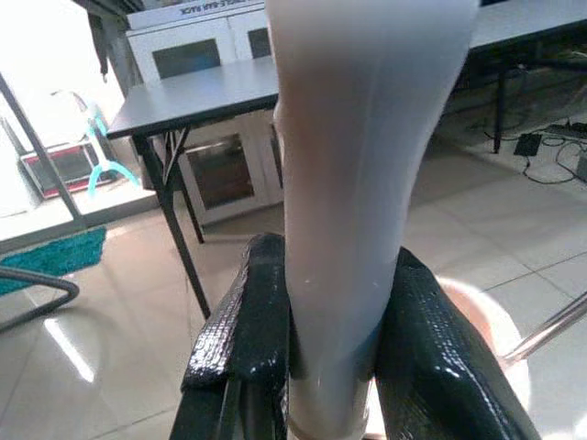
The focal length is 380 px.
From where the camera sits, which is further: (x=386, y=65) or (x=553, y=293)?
(x=553, y=293)

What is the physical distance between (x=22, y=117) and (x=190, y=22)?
830 millimetres

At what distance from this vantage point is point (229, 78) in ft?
3.365

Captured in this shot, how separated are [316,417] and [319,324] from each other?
0.101 feet

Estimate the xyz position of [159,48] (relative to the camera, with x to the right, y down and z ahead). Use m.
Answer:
(-0.439, -0.555, 1.206)

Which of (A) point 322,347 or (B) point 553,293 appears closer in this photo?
(A) point 322,347

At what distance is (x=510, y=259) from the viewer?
3.674ft

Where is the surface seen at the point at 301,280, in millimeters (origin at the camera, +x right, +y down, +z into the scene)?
(1, 10, 62)

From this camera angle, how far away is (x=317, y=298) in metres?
0.062

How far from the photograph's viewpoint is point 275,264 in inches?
2.80

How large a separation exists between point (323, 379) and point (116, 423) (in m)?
1.057

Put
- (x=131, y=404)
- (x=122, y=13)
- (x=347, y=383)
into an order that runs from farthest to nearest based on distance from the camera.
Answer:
(x=122, y=13)
(x=131, y=404)
(x=347, y=383)

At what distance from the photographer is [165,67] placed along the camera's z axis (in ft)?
4.050

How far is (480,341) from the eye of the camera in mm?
62

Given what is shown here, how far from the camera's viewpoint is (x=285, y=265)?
67 mm

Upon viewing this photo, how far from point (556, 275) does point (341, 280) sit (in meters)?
1.229

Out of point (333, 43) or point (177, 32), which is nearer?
point (333, 43)

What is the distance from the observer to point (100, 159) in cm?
169.2

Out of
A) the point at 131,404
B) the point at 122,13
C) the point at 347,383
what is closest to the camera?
the point at 347,383

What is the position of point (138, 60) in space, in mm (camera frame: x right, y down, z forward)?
(-503, -515, 1202)

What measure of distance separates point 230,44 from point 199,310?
885 millimetres

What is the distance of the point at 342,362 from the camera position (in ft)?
0.231

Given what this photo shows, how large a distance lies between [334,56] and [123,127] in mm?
825
